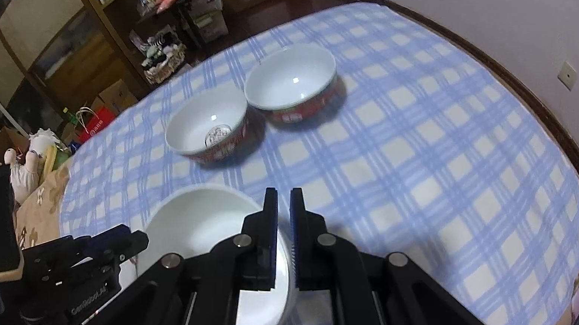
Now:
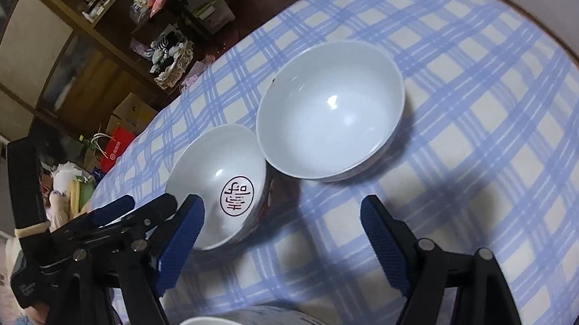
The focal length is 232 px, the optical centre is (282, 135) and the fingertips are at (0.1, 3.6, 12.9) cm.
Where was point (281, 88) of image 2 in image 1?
[264, 69]
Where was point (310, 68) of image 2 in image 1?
[285, 60]
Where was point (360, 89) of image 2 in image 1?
[313, 75]
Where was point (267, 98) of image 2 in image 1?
[254, 72]
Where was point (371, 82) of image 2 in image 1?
[320, 71]
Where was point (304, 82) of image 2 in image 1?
[280, 67]
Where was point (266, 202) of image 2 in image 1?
[241, 132]
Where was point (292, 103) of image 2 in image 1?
[269, 79]
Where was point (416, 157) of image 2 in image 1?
[344, 117]
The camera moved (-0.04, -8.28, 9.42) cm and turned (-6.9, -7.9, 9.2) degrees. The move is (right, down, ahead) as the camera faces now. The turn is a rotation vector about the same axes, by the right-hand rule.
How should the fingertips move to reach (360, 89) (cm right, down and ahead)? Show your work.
Match in image 1: (313, 75)
Lens distortion: small
With the camera's turn undone = (313, 75) rotated by (6.9, 7.9, -9.2) degrees = (335, 35)
Shift in y = 35 - 89 = -54 px
Pixels from centre = 35 - 135 = -100 px
Depth = (focal length * move down - pixels from centre * move ahead) / shift = (232 * (-8.28) - (-100) * 9.42) / (-54) = (-1920.96 - (-942)) / (-54) = -978.96 / (-54) = 18.1 cm
Right of the camera ≈ 6.4 cm
Down from the camera ≈ -3.8 cm
Offset = (right, down, depth) - fingertips = (6.4, -3.8, 18.1) - (0.1, 3.6, 12.9) = (6.3, -7.4, 5.2) cm
Between the fingers? no
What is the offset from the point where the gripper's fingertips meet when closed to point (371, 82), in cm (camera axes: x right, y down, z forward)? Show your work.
Match in image 1: (320, 71)
Lens distortion: small
With the camera's turn undone = (320, 71) rotated by (6.9, 7.9, -9.2) degrees = (342, 29)
Shift in y = 29 - 82 = -53 px
Pixels from centre = 29 - 135 = -106 px
Depth = (focal length * move down - pixels from centre * move ahead) / shift = (232 * (-8.28) - (-106) * 9.42) / (-53) = (-1920.96 - (-998.52)) / (-53) = -922.44 / (-53) = 17.4 cm
Right of the camera ≈ 7.2 cm
Down from the camera ≈ -4.3 cm
Offset = (right, down, depth) - fingertips = (7.2, -4.3, 17.4) - (0.1, 3.6, 12.9) = (7.1, -7.9, 4.5) cm
Between the fingers? no
